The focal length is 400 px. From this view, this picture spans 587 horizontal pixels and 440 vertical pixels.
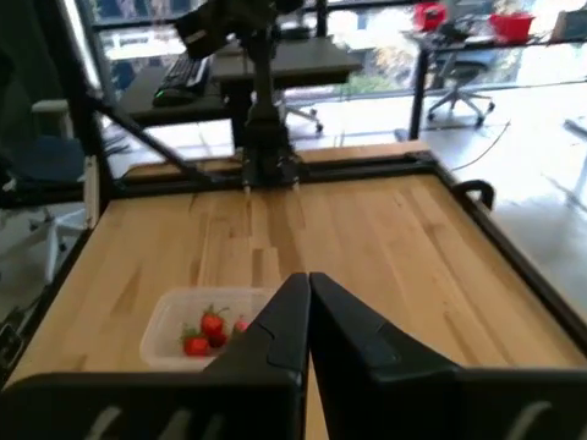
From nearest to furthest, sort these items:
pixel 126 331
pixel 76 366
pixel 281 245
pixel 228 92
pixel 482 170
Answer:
pixel 76 366 < pixel 126 331 < pixel 281 245 < pixel 228 92 < pixel 482 170

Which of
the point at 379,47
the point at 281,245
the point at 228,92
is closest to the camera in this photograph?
the point at 281,245

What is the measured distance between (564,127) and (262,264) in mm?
3795

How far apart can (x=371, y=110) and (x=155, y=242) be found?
345.8 centimetres

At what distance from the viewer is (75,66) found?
710 millimetres

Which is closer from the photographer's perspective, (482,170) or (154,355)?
(154,355)

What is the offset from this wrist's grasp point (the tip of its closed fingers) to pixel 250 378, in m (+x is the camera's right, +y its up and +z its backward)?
(-0.008, 0.005, 0.074)

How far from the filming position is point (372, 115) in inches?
148.49

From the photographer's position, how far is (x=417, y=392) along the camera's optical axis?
4.4 cm

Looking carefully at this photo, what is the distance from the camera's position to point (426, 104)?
151.92 inches

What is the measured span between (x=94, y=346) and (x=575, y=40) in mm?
3167

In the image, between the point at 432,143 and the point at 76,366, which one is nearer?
the point at 76,366

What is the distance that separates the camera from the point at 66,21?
0.67m

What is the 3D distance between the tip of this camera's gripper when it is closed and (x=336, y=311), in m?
0.03

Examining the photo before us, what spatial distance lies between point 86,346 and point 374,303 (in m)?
0.42

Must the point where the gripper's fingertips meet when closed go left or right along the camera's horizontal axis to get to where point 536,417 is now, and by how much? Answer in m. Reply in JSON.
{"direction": "right", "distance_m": 0.018}

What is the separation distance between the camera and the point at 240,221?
79.2 cm

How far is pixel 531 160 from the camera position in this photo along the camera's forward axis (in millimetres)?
3022

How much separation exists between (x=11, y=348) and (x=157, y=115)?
86.0 centimetres

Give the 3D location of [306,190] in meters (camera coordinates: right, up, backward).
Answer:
(0.027, 0.067, -0.891)

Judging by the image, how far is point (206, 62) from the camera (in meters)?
1.50

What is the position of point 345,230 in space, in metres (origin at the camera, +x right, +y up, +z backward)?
(0.097, -0.020, -0.761)

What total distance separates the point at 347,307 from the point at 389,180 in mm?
869

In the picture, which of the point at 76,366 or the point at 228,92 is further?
the point at 228,92

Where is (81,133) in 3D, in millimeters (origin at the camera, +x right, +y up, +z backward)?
(-431, 175, -780)

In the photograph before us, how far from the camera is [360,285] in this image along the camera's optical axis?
0.64m

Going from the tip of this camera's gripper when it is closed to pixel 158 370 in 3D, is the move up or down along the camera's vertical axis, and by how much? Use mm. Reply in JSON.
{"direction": "down", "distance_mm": 174}
